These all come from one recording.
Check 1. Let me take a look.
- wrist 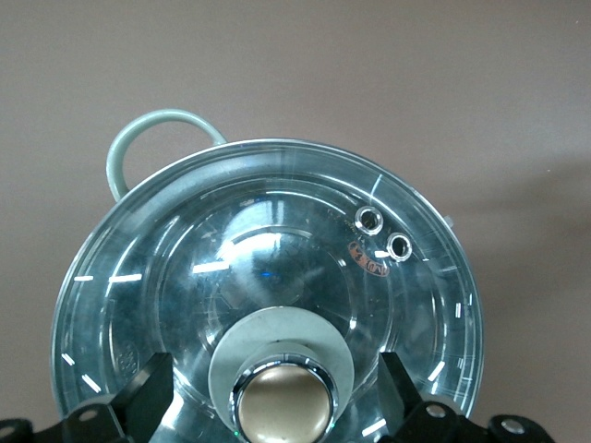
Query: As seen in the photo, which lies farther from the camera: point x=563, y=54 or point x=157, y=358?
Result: point x=563, y=54
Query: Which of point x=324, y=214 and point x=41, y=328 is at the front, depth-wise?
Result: point x=324, y=214
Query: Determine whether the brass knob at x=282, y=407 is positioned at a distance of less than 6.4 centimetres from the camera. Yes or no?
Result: no
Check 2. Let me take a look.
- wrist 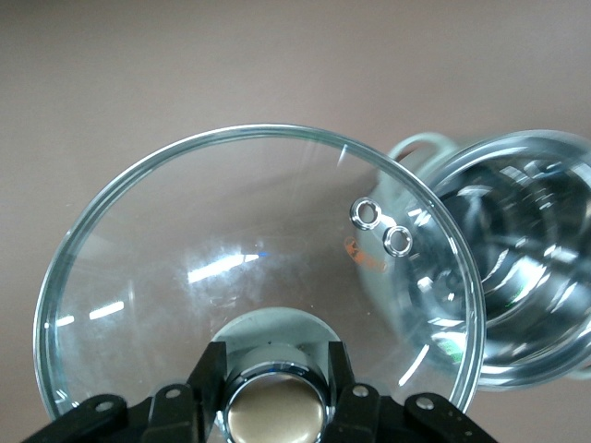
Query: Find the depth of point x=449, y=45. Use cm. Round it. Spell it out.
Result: forty-one centimetres
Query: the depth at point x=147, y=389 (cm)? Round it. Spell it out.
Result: twenty-one centimetres
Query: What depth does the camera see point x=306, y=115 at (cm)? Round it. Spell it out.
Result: forty-one centimetres
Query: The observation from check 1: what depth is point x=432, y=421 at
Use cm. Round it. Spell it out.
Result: ten centimetres
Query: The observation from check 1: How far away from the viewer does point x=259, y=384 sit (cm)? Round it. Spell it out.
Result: fifteen centimetres
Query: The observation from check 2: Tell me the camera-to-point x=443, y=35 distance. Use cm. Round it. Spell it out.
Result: forty-one centimetres
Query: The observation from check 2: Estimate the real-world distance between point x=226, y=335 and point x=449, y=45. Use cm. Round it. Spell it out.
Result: forty-one centimetres
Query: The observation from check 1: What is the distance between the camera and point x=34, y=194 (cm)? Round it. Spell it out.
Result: thirty-one centimetres
